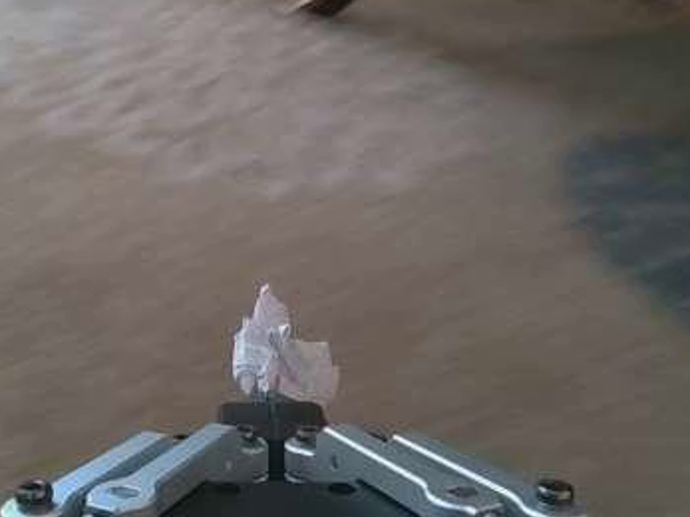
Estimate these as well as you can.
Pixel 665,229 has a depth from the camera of 58.1 cm.
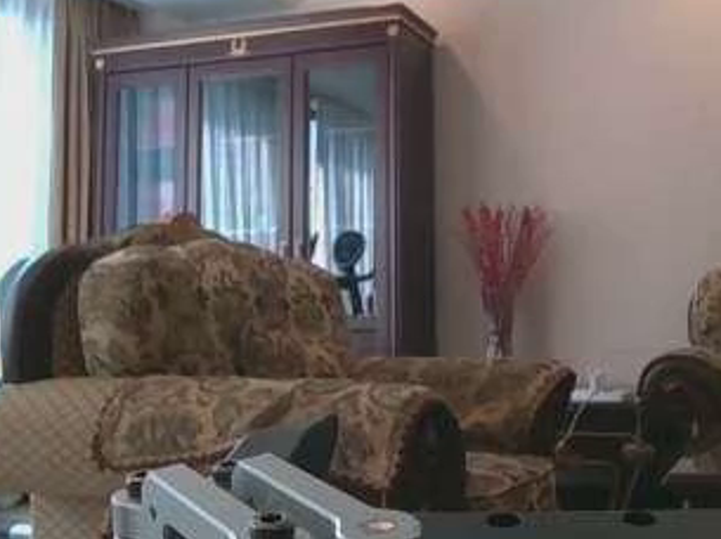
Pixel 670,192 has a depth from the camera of 349.1 cm.
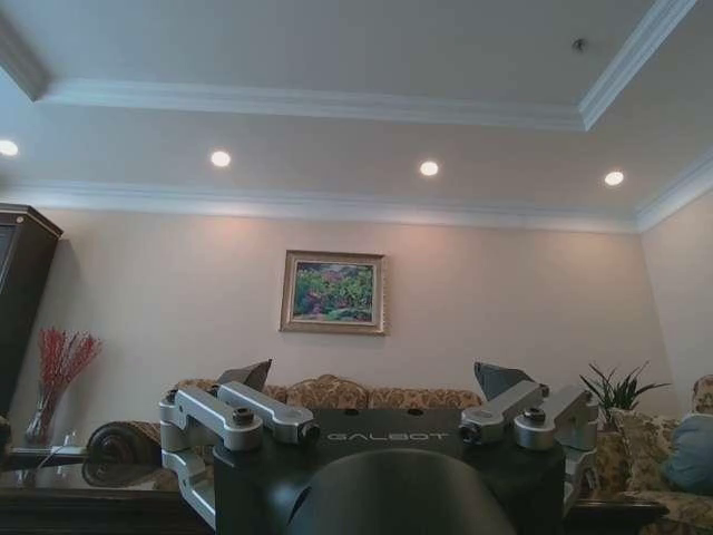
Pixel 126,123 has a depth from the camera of 270.3 cm.
